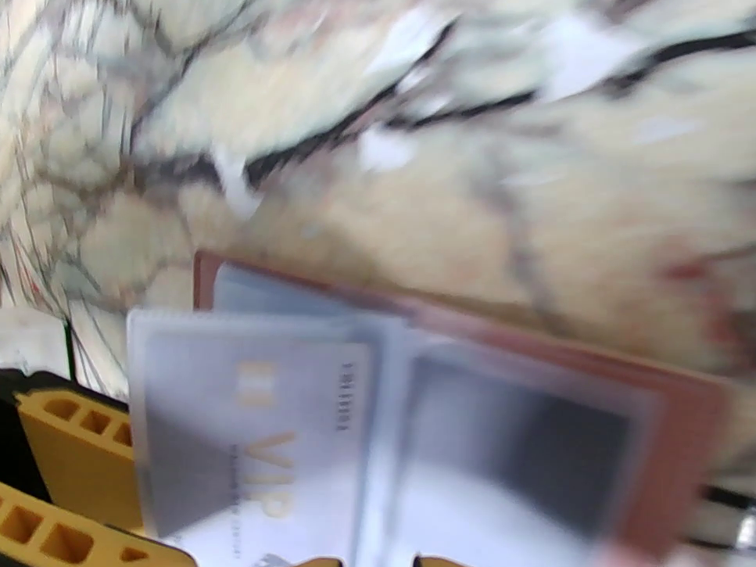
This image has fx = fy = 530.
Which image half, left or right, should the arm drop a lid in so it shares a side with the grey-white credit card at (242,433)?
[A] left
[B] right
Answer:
A
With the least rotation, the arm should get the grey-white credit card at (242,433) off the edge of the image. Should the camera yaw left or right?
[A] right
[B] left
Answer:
A
